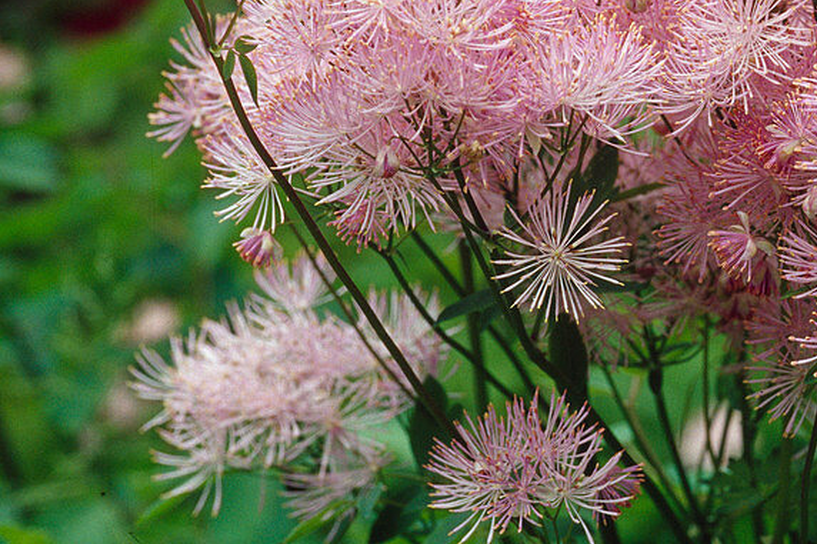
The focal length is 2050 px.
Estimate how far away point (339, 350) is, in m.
0.340
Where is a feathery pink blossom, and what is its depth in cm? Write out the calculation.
Position in the image: (529, 471)
Opposite edges: (429, 471), (634, 469)
Apparent size = sqrt((634 - 429)^2 + (471 - 469)^2) = 205 px
Physical size: about 2.9 cm
Distance from the camera = focal length * physical size / apparent size = 2050 * 2.9 / 205 = 29.0 cm
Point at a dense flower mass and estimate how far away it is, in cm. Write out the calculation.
Position in the image: (282, 394)
Opposite edges: (147, 426), (443, 350)
Apparent size = sqrt((443 - 147)^2 + (426 - 350)^2) = 306 px
Physical size: about 5.1 cm
Distance from the camera = focal length * physical size / apparent size = 2050 * 5.1 / 306 = 34.2 cm
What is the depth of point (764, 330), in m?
0.304
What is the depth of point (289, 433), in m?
0.333
